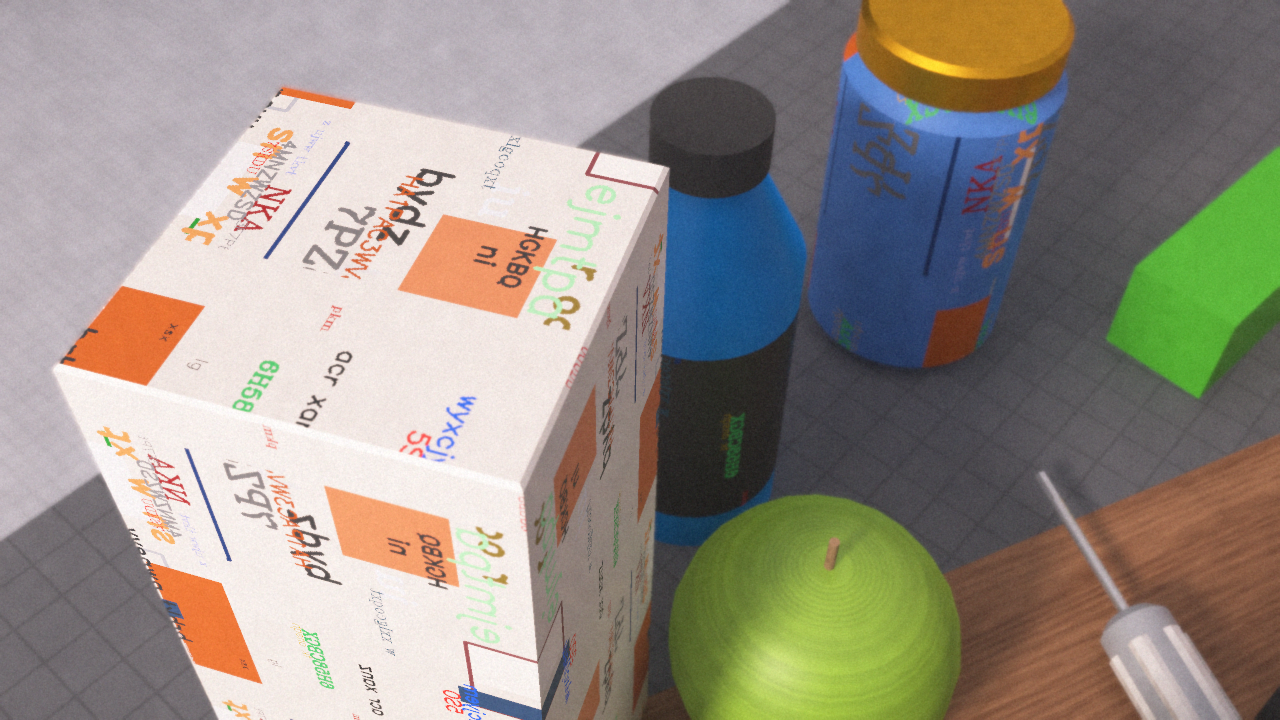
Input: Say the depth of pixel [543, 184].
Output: ~8.6 in
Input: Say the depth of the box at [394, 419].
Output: ~7.3 in
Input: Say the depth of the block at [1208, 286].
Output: ~16.8 in
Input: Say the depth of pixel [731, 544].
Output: ~12.8 in
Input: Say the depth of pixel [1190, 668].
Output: ~13.8 in
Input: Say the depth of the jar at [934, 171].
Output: ~15.0 in
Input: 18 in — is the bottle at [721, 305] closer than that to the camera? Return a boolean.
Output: True
